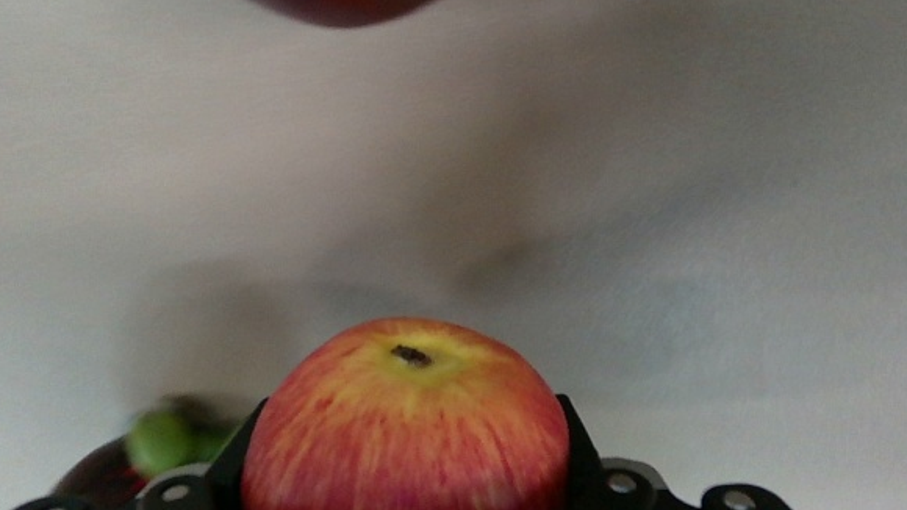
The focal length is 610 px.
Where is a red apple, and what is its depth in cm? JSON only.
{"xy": [413, 440], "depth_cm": 10.7}
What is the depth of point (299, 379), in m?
0.12
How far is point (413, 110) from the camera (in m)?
0.13
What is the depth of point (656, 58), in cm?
12.0
